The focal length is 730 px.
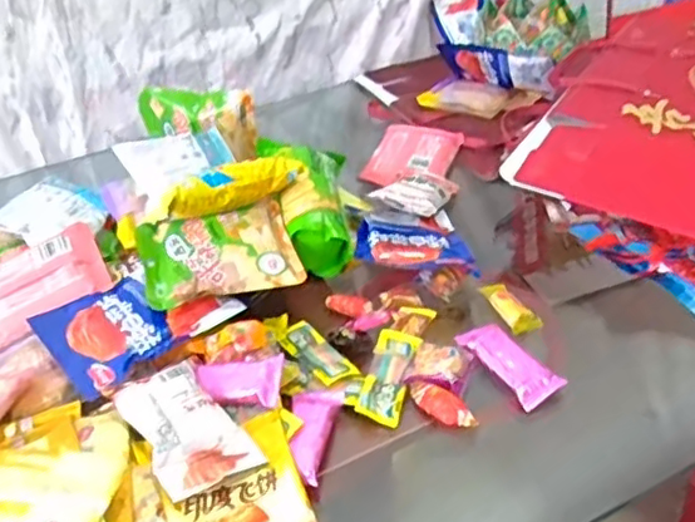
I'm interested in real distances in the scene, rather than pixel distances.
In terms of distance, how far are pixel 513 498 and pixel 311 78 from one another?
717 mm

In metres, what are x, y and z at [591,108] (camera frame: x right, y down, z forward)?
(0.282, -0.176, 0.841)

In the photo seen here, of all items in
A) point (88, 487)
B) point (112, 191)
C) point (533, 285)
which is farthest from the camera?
point (533, 285)

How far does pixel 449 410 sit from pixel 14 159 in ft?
2.363

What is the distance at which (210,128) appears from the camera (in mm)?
866

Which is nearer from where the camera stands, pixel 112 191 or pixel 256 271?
pixel 256 271

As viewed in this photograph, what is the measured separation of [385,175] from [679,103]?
1.146 feet

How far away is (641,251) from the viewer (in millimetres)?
713

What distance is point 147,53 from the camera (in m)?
1.014

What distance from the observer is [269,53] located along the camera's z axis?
3.623 ft

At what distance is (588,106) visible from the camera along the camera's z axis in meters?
0.841

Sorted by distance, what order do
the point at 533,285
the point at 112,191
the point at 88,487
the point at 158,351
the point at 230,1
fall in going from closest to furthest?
1. the point at 88,487
2. the point at 158,351
3. the point at 112,191
4. the point at 230,1
5. the point at 533,285

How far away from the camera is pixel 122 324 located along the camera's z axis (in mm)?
665

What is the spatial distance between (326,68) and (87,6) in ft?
1.224

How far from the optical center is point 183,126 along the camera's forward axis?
2.896ft

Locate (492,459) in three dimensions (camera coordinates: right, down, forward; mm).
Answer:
(217, 297, 1087)

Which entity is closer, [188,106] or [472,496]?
[188,106]

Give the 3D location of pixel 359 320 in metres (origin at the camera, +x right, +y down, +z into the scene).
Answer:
(0.012, 0.058, 0.703)

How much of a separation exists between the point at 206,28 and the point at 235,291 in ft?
1.662

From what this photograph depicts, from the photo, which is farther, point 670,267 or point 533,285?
point 533,285

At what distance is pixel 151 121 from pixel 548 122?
480 millimetres

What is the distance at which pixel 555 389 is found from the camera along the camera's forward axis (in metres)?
0.619

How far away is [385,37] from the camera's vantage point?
1170 mm
